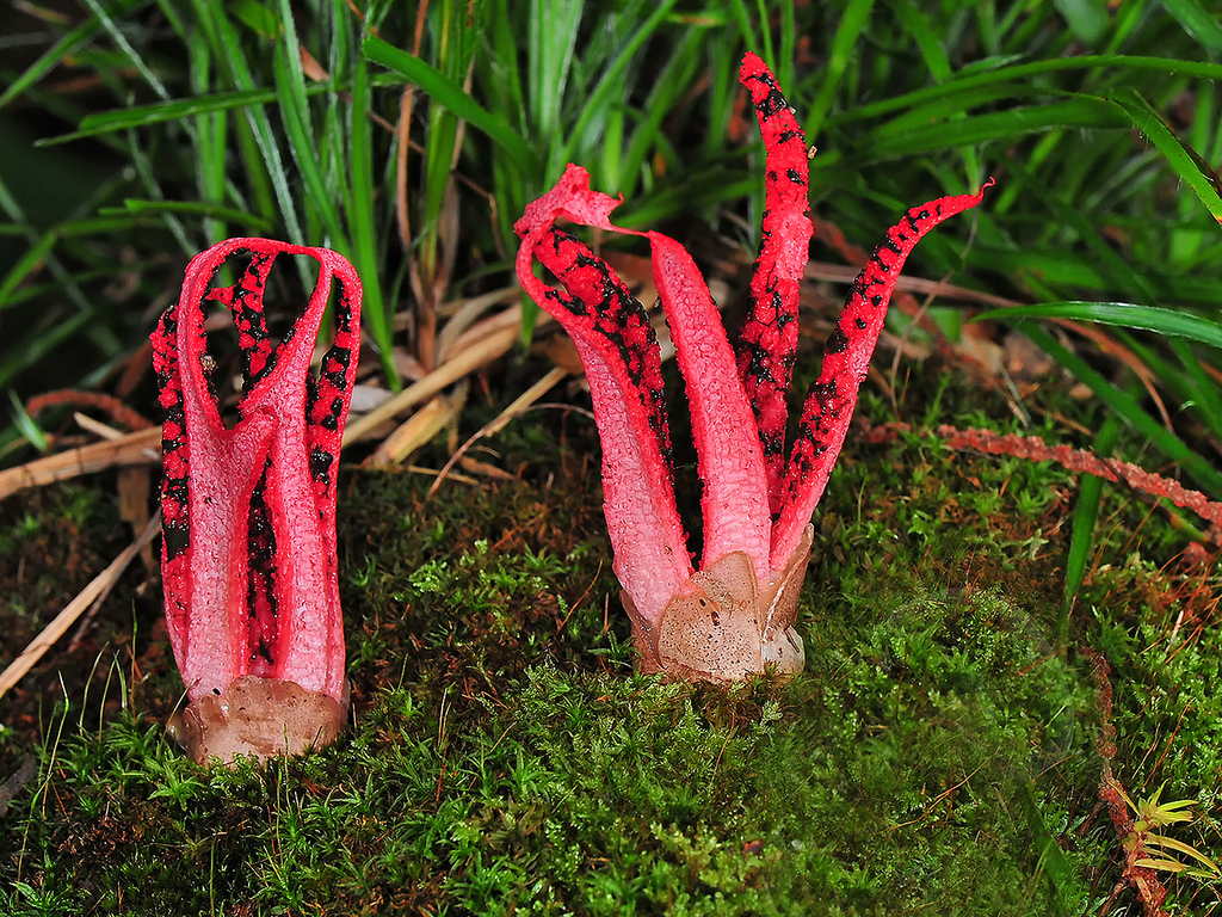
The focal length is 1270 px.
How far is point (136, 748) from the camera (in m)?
0.218
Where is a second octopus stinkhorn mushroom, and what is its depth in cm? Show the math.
Position in the image: (720, 400)
Opposite edges: (710, 678), (750, 53)
Size in the image = sqrt((750 - 710)**2 + (678 - 53)**2) = 626 px
Physical size ~ 10.0 cm
Distance from the camera = focal length * physical size / size in the image = 1270 * 10.0 / 626 = 20.3 cm
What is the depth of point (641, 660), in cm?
21.0
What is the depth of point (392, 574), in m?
0.238
